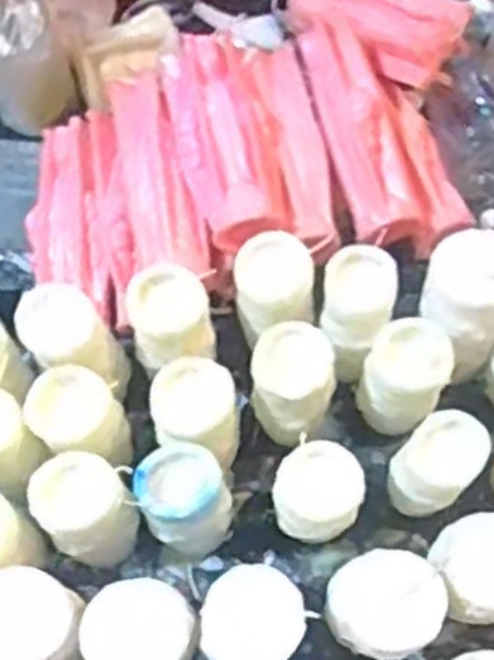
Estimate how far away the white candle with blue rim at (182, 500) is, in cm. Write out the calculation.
Edge pixels: (183, 441), (184, 557)
Real span ≈ 7.5 cm
Span in pixels = sqrt((184 - 183)^2 + (557 - 441)^2) = 116 px
Focal length ≈ 940 px
Depth = focal length * real span / span in pixels = 940 * 7.5 / 116 = 60.8 cm
